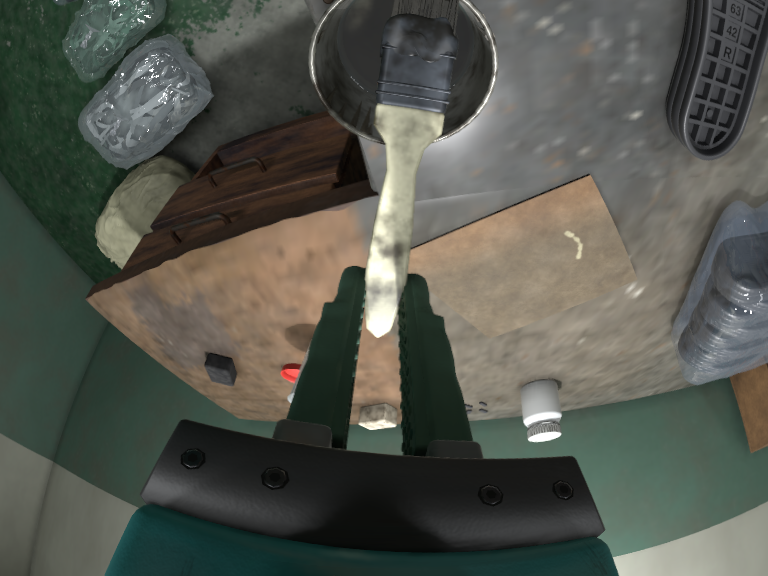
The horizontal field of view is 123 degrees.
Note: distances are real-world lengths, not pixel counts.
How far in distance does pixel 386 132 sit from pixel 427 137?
0.61 inches

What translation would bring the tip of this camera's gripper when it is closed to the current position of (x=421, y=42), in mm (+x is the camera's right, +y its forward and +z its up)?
(14, -61, 88)

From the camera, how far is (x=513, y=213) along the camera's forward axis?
314mm

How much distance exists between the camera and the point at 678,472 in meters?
0.550

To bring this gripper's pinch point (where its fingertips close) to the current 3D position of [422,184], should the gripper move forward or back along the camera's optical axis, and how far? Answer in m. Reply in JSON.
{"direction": "forward", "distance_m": 0.134}

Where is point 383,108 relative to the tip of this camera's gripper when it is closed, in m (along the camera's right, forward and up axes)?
(0.000, -0.048, 0.065)

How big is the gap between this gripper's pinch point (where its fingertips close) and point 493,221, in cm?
19.7

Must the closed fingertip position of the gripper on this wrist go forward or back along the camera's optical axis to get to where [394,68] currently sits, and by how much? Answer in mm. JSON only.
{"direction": "back", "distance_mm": 55}

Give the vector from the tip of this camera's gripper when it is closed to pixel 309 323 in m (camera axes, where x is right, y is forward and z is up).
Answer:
(-0.104, 0.321, -0.050)

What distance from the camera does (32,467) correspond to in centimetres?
88.0

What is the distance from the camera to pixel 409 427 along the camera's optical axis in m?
0.086

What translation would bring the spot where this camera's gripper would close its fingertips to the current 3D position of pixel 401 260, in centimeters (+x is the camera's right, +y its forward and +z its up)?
(0.8, -2.2, 1.0)

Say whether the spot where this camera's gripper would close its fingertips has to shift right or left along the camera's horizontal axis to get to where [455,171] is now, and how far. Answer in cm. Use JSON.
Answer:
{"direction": "right", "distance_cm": 6.1}

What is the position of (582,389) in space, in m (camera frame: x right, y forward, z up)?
(0.399, 0.622, -0.204)

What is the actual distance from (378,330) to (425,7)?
0.449 feet

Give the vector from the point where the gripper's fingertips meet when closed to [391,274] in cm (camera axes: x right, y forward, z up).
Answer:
(0.3, -1.9, 0.5)

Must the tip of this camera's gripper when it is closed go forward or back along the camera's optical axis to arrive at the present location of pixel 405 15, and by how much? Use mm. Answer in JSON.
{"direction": "back", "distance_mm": 65}

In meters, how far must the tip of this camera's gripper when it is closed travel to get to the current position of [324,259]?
0.230

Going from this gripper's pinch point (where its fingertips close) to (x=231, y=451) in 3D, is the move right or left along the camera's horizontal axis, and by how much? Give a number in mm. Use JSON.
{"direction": "left", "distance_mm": 27}

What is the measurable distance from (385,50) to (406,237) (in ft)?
0.243
